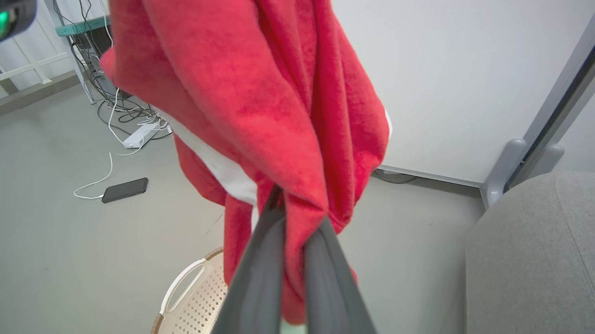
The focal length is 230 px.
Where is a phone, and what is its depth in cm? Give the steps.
Position in the image: (124, 189)
Edges: (97, 197), (147, 184)
Span in the image = sqrt((147 - 97)^2 + (197 - 184)^2) = 52 px
Real span: about 19.5 cm
Depth = focal length * real span / span in the image = 230 * 19.5 / 52 = 86.2 cm
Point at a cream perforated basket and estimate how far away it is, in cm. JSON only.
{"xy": [186, 296], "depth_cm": 42.7}
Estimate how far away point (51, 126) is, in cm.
140.3
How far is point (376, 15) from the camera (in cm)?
49.0
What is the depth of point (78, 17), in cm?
121.9
